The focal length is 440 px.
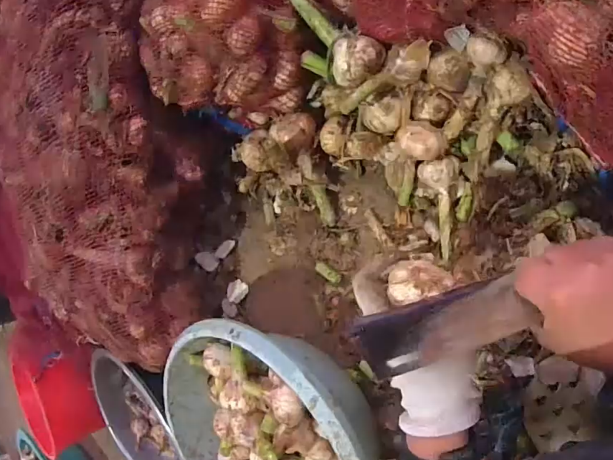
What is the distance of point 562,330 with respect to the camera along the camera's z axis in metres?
0.23

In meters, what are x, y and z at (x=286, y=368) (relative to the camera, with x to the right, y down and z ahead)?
(-0.028, 0.150, 0.472)

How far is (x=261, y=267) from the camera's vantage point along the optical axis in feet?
2.28

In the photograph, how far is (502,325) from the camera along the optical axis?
26.7 centimetres

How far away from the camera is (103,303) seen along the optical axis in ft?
2.02

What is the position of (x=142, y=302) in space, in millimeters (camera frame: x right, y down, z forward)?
(-247, 99, 612)

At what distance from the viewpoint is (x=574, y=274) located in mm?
232

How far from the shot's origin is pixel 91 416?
3.857 feet

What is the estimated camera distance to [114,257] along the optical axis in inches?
22.57

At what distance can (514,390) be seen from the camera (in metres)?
0.41

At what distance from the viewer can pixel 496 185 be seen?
0.47m

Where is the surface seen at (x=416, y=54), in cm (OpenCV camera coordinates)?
(10.8, -18.9, 43.4)

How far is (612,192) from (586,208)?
1.45 inches
